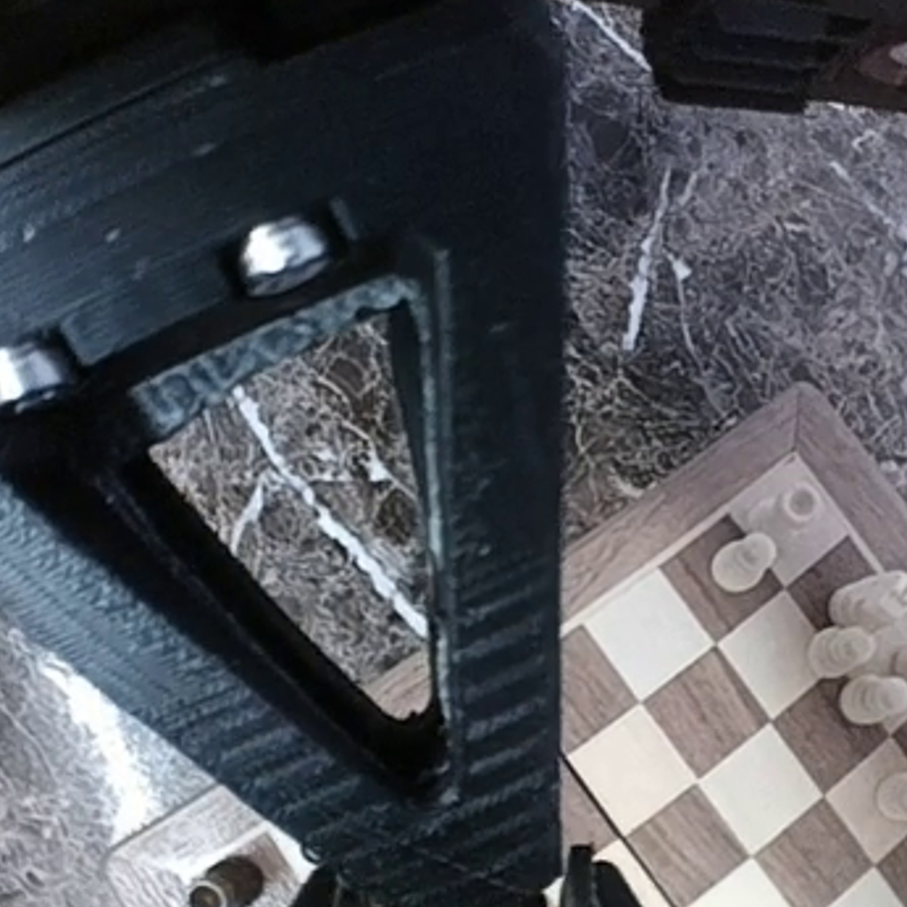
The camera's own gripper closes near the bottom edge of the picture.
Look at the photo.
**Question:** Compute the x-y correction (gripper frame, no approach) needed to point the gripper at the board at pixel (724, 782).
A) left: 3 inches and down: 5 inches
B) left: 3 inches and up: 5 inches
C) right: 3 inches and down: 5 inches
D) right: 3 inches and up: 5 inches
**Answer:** C) right: 3 inches and down: 5 inches

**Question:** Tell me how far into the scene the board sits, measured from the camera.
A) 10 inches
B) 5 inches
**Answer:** A) 10 inches

